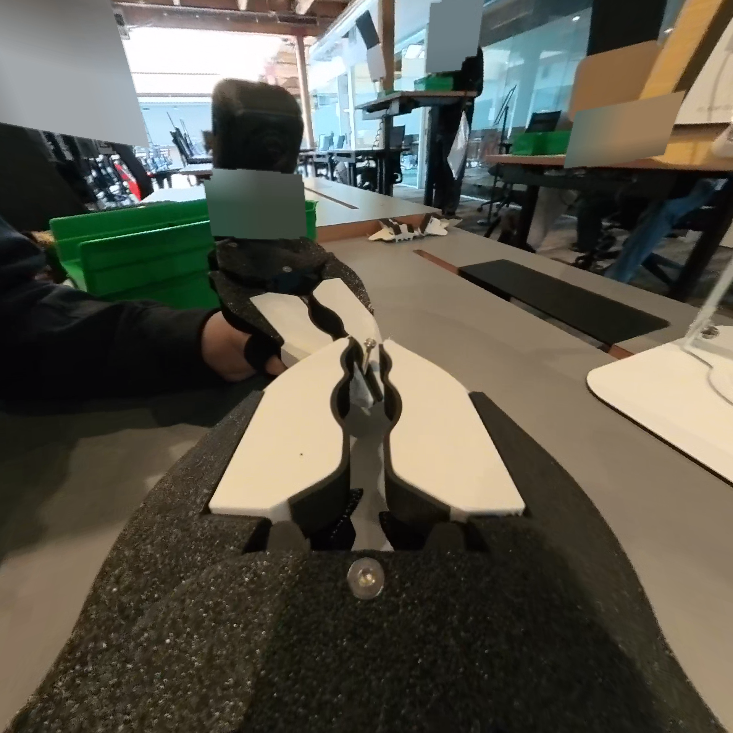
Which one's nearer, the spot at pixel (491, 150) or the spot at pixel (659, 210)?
The spot at pixel (659, 210).
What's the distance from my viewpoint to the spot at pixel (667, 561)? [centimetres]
15 cm.
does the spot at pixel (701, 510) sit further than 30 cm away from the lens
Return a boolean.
False
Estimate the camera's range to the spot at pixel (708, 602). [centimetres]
14 cm.
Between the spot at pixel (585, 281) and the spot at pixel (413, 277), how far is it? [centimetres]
24 cm.
